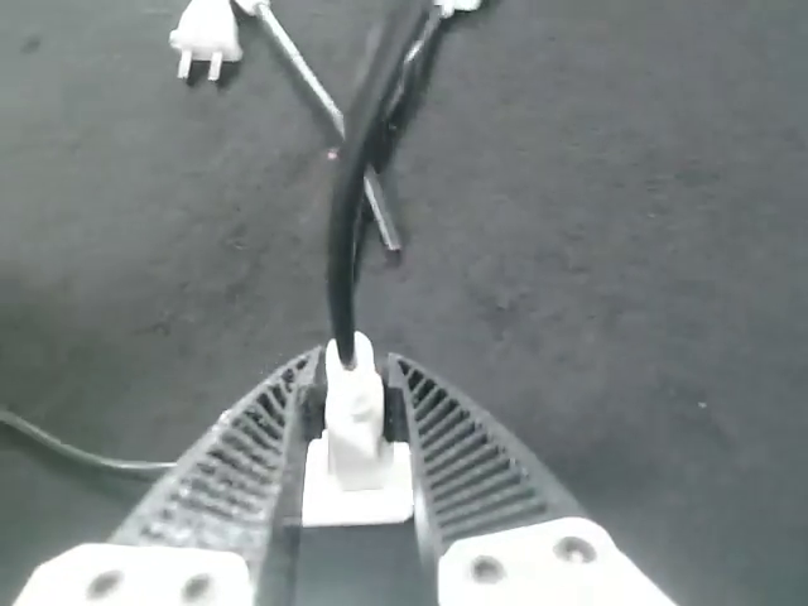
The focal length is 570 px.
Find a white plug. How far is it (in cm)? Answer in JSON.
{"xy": [206, 34], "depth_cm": 23.2}
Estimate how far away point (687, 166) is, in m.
0.195
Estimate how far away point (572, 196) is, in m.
0.193
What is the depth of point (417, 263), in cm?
18.5
